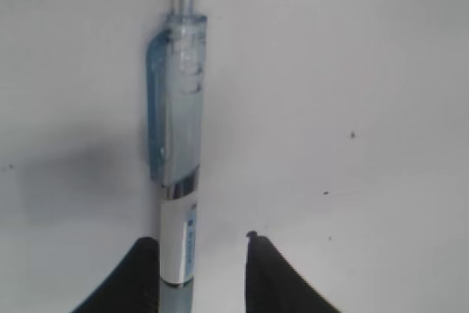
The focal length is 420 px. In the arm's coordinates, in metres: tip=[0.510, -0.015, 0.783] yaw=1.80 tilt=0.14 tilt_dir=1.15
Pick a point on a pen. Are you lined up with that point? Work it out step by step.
Pen: pixel (175, 188)
Going straight down, the gripper lands at: (198, 237)
Offset right in the picture ≈ -0.007 m
Offset up in the picture ≈ 0.018 m
Picture right, in the arm's axes = (cos(yaw), sin(yaw)) = (cos(1.80), sin(1.80)) = (-0.227, 0.974)
Picture up, in the arm's axes = (-sin(yaw), cos(yaw)) = (-0.974, -0.227)
Move = offset right × picture right + offset up × picture up = -0.007 × (-0.227, 0.974) + 0.018 × (-0.974, -0.227) = (-0.016, -0.011) m
Goal = tip + move = (0.510, -0.015) + (-0.016, -0.011) = (0.494, -0.026) m
Distance to move = √((-0.016)² + (-0.011)²) = 0.019 m
Lined up (within 0.02 m)? 0.019 < 0.02, so yes
